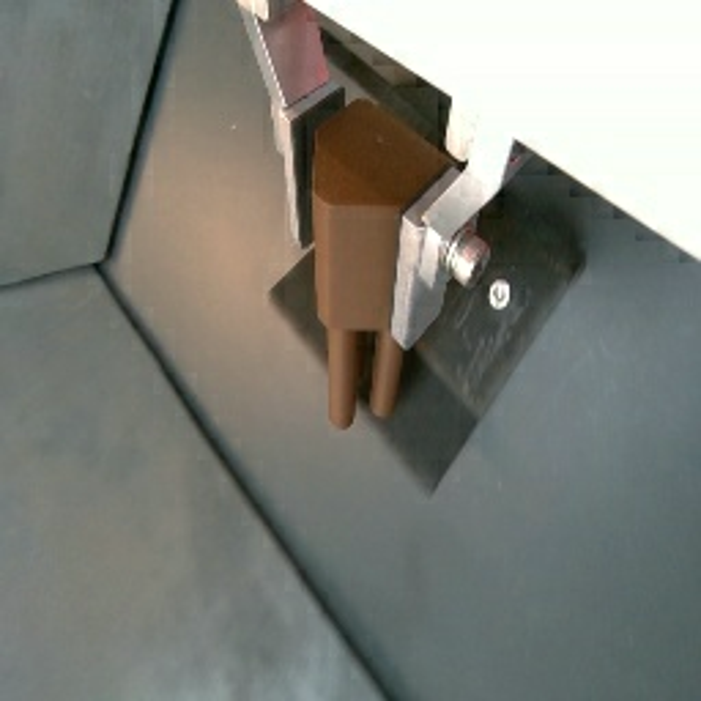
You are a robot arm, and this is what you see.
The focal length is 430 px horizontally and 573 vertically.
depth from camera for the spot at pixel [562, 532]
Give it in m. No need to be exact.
0.21 metres.
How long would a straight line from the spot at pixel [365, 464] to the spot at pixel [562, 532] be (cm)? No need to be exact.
11 centimetres.
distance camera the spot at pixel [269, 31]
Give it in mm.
119 millimetres.
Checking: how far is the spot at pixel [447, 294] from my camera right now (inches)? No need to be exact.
9 inches.
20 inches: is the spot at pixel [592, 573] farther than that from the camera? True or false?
False.
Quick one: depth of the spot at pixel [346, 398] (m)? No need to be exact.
0.18 metres.
